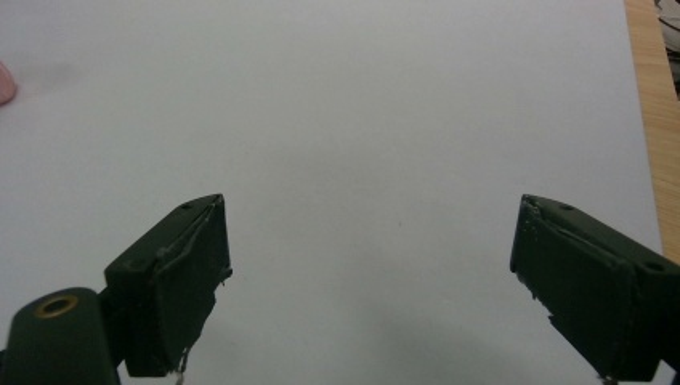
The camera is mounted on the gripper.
Tell me if the point at (541, 169) is beyond 3.9 in from the camera. (Y/N)

Y

Need depth of the point at (84, 89) from the camera. (Unit: inches) Roughly is fine. Leave out the unit.

9

For this image, determine the depth of the point at (539, 287). (Unit: inches) Roughly is fine. Leave out the unit.

3

Could you figure out which of the point at (514, 116) and the point at (217, 225) is farther away?

point at (514, 116)

ok so the point at (603, 170) and the point at (376, 353), which one is further away from the camera in this shot

point at (603, 170)

Tell me how far it is between the point at (217, 225) and the point at (541, 169). (Unit: inches) Roughly is fine. Leave out the unit.

7

